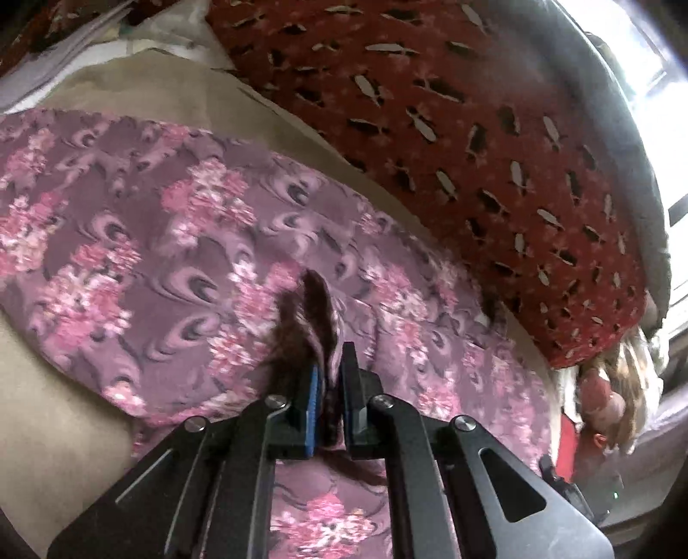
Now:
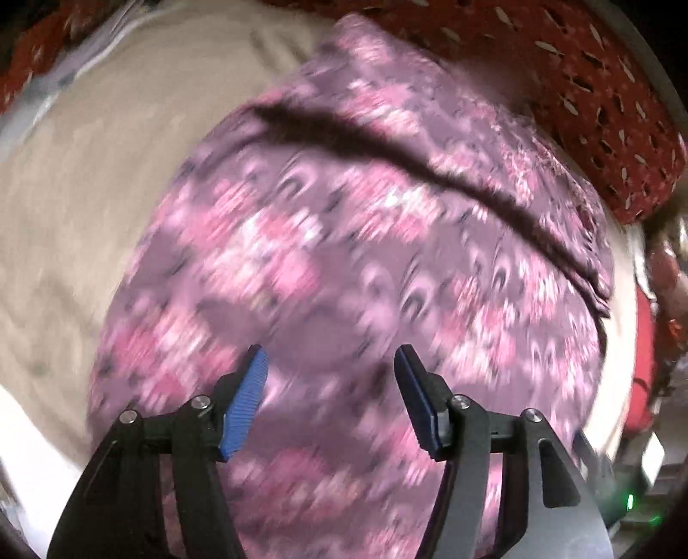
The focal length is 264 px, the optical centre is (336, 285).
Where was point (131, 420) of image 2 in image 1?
on the gripper
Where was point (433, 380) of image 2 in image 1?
on the gripper
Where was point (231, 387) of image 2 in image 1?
on the gripper
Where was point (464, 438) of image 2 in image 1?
on the gripper
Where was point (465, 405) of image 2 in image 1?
on the gripper
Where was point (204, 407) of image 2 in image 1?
on the gripper
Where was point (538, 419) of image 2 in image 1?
on the gripper
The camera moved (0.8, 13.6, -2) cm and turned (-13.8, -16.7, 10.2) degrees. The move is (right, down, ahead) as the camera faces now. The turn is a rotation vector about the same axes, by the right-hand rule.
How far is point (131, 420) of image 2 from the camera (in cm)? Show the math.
Match in image 1: it moves with the camera, so can't triangulate
Depth ≈ 5.8 cm
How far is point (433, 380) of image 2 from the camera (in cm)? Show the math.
Match in image 1: it moves with the camera, so can't triangulate
Depth ≈ 9.0 cm
